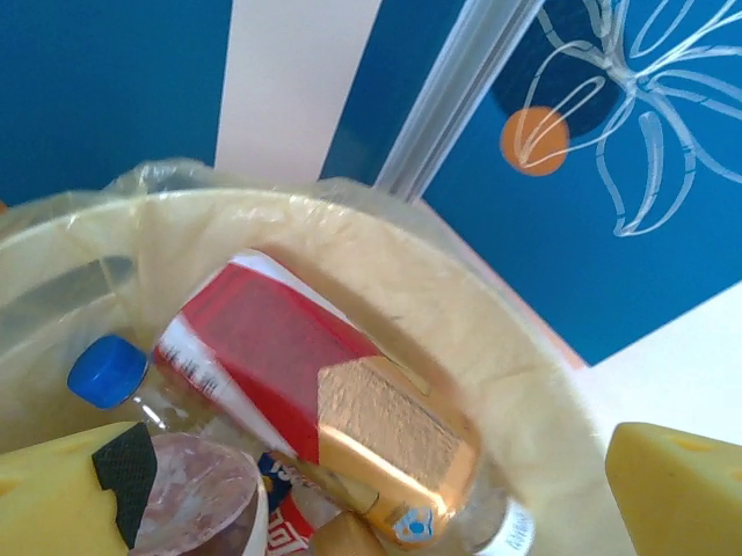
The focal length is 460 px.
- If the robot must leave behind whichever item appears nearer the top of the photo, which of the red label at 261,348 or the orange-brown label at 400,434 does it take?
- the orange-brown label
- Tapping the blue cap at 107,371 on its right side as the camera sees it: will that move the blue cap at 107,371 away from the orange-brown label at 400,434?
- yes
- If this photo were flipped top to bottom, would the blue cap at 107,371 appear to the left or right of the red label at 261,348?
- left
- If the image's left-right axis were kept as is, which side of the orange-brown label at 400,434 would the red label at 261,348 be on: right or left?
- left
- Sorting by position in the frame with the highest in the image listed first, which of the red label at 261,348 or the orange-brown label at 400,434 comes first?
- the red label
